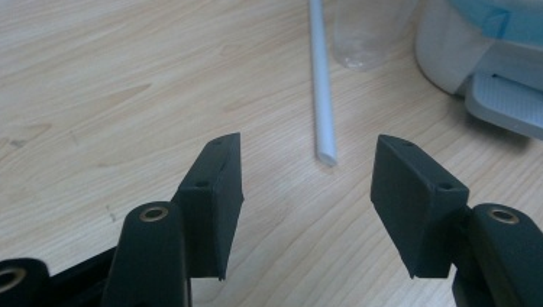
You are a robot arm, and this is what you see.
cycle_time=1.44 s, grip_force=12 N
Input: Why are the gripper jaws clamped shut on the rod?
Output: They aren't; the jaws are open and not holding anything.
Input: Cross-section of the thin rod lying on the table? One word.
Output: Round
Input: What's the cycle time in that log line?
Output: The cycle time is 1.44 s.
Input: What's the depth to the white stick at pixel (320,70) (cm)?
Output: 25.3
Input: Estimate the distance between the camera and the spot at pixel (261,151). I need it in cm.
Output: 21.6
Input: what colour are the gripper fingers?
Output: Black or very dark grey
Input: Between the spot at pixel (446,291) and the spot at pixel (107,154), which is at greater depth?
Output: spot at pixel (107,154)
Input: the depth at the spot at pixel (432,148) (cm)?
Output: 22.4
